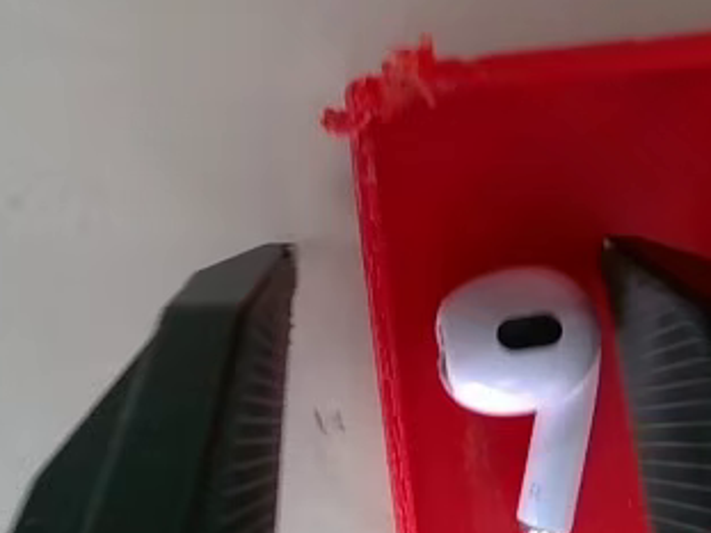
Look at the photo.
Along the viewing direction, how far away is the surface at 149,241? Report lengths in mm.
Approximately 105 mm.
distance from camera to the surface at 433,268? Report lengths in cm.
I'd say 10.5 cm.
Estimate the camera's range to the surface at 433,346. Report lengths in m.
Depth: 0.107 m.
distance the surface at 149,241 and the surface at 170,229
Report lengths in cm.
Approximately 0.3 cm.
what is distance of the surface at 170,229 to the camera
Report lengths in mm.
I'd estimate 105 mm.
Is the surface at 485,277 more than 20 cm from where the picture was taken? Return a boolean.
False
